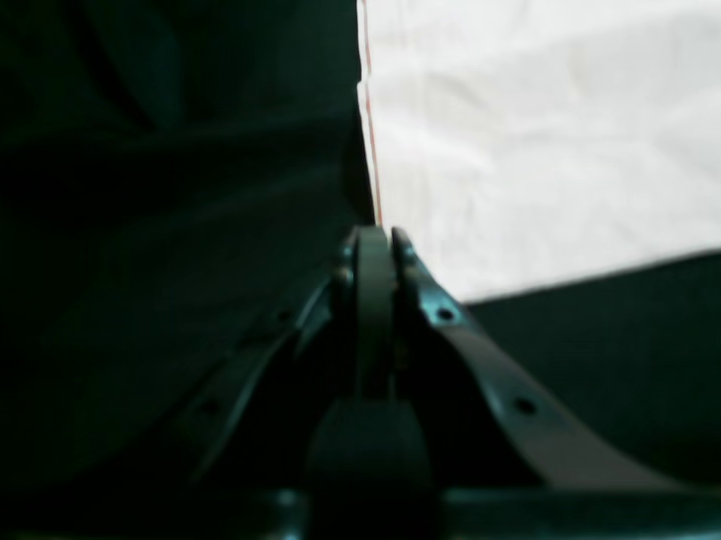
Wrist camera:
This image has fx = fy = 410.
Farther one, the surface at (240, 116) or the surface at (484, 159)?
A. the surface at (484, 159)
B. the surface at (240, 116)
B
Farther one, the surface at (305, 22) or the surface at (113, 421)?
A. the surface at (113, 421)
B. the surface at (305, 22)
B
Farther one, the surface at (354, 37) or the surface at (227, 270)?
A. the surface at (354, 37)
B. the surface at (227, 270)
A
